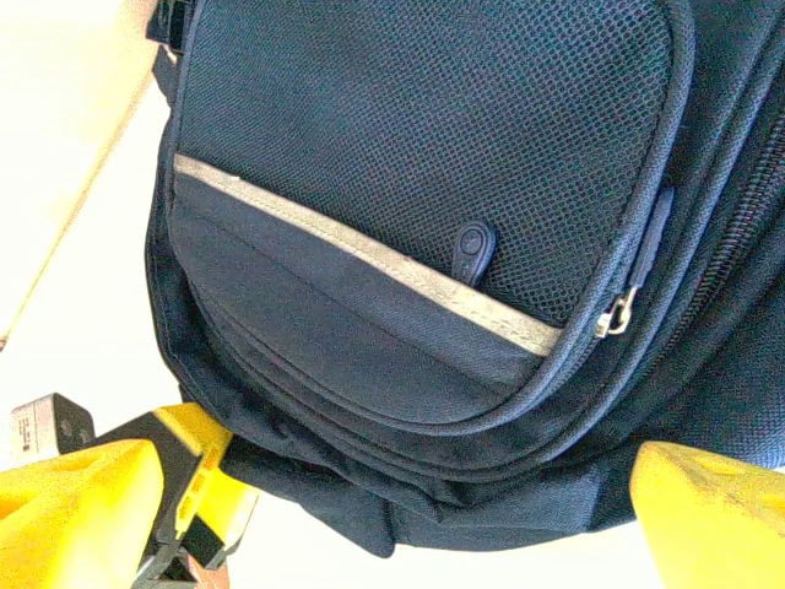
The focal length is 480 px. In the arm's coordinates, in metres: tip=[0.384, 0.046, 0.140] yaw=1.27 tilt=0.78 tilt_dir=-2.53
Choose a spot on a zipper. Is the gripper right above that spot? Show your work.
Zipper: pixel (762, 195)
Where the gripper would land: (525, 406)
Gap right in the picture ≈ 0.055 m
Gap up in the picture ≈ 0.059 m
Picture right, in the arm's axes = (cos(yaw), sin(yaw)) = (cos(1.27), sin(1.27)) = (0.296, 0.955)
Picture up, in the arm's axes = (-sin(yaw), cos(yaw)) = (-0.955, 0.296)
Move = gap right · picture right + gap up · picture up = 0.055 · (0.296, 0.955) + 0.059 · (-0.955, 0.296) = (-0.040, 0.070) m
Target = tip + move = (0.384, 0.046) + (-0.040, 0.070) = (0.344, 0.116) m
Length of the move = √((-0.040)² + 0.070²) = 0.081 m
Lined up (within 0.02 m)? 0.081 ≥ 0.02, so no
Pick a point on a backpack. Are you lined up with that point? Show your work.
Backpack: pixel (467, 238)
Where the gripper would land: (525, 406)
Gap right in the picture ≈ -0.020 m
Gap up in the picture ≈ 0.051 m
Picture right, in the arm's axes = (cos(yaw), sin(yaw)) = (cos(1.27), sin(1.27)) = (0.296, 0.955)
Picture up, in the arm's axes = (-sin(yaw), cos(yaw)) = (-0.955, 0.296)
Move = gap right · picture right + gap up · picture up = -0.020 · (0.296, 0.955) + 0.051 · (-0.955, 0.296) = (-0.055, -0.004) m
Target = tip + move = (0.384, 0.046) + (-0.055, -0.004) = (0.329, 0.042) m
Length of the move = √((-0.055)² + (-0.004)²) = 0.055 m
Lined up (within 0.02 m)? 0.055 ≥ 0.02, so no
